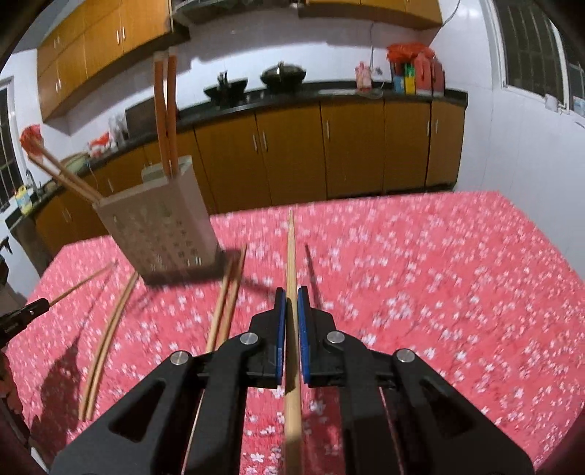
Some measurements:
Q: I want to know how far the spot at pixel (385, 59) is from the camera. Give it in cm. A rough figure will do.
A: 135 centimetres
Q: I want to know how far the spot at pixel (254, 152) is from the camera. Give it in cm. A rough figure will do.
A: 127 centimetres
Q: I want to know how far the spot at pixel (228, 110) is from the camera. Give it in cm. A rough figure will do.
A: 111 centimetres
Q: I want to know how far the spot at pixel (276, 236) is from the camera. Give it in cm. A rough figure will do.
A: 33 centimetres
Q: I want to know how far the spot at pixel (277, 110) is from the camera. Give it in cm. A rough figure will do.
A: 113 centimetres
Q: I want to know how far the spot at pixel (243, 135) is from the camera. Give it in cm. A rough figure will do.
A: 120 centimetres
